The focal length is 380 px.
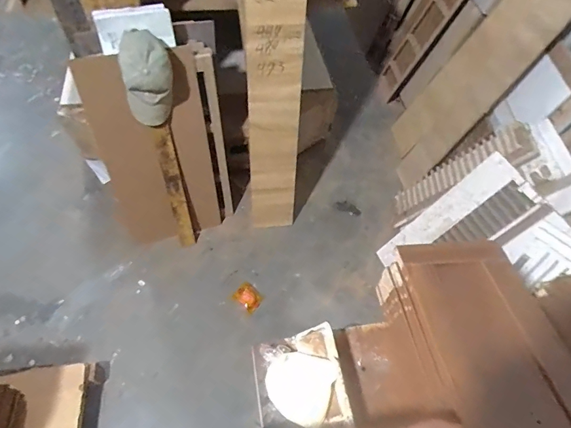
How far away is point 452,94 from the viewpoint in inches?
68.46

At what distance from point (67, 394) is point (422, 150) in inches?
67.89

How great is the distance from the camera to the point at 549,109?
1357mm

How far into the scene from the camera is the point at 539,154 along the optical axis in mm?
1349

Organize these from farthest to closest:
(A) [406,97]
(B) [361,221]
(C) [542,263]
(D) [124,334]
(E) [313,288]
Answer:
1. (A) [406,97]
2. (B) [361,221]
3. (E) [313,288]
4. (D) [124,334]
5. (C) [542,263]

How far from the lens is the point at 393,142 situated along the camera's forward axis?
2.04m

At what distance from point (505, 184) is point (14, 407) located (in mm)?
1731

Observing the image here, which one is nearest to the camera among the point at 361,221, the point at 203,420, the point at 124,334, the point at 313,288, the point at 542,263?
the point at 542,263

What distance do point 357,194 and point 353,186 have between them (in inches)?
1.68

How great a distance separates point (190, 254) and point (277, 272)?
39.0 centimetres

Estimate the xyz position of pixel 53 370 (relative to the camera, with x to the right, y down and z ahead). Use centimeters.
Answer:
(-74.9, 50.6, 124.0)

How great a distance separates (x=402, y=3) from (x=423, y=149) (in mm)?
934

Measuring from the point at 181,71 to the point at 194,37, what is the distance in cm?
12.3

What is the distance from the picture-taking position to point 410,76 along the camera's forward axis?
2.14 metres

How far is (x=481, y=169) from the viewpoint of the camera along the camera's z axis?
1417 mm

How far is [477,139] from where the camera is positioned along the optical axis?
159.2cm

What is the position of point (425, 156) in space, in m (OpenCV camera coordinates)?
(0.666, -0.273, 1.829)

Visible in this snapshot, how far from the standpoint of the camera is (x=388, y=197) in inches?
75.16

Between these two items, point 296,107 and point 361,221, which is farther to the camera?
point 361,221

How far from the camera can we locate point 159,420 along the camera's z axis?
1315 millimetres

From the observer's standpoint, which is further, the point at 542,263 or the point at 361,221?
the point at 361,221

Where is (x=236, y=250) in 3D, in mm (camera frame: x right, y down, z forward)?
(-211, 155, 1642)
